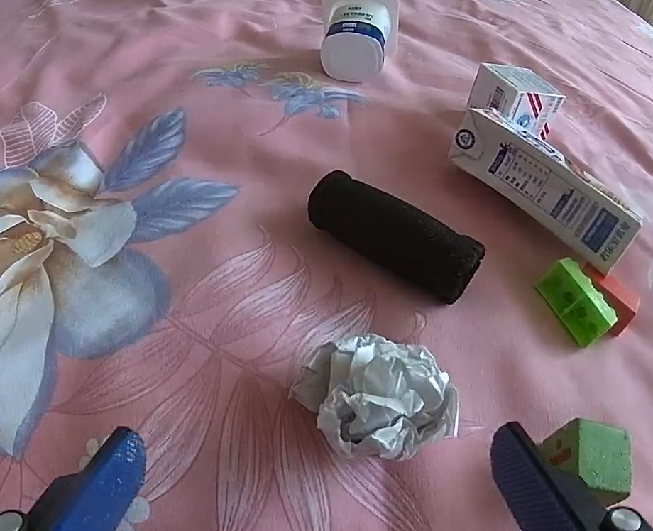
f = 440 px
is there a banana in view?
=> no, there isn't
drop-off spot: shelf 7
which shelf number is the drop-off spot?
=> the drop-off spot is shelf 7.
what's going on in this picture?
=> a gripper is hovering over a pink floral cloth with a few small household items scattered on it.
Give me the depth of the point located at (547, 187).
=> 22.0cm
Seen from the camera, which is farther off, the crumpled paper ball located at (377, 400) or the black foam roll located at (394, 238)?
=> the black foam roll
distance from camera to the white bottle located at (357, 37)?
=> 28.5cm
Estimate the camera's range to point (140, 338).
=> 17.1cm
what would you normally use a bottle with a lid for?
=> storing stuff like pills or liquids
